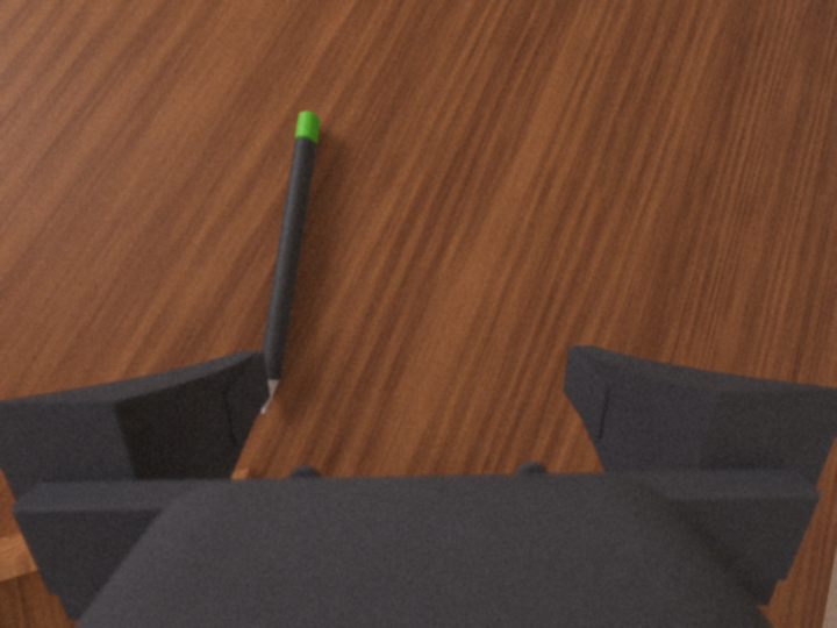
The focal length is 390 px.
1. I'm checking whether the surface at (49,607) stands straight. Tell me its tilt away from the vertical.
90°
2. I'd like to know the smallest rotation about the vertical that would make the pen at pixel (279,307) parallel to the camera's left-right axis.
83°
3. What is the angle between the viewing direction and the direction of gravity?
18°
